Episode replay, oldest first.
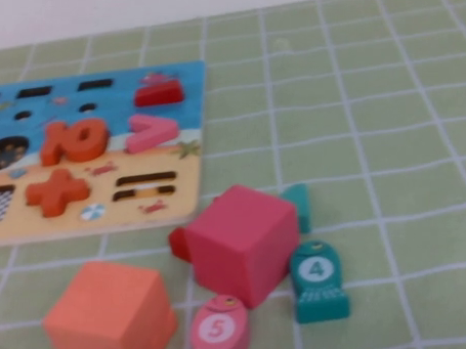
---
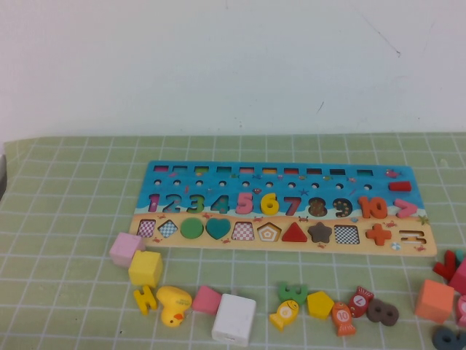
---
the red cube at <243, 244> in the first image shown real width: 60 mm
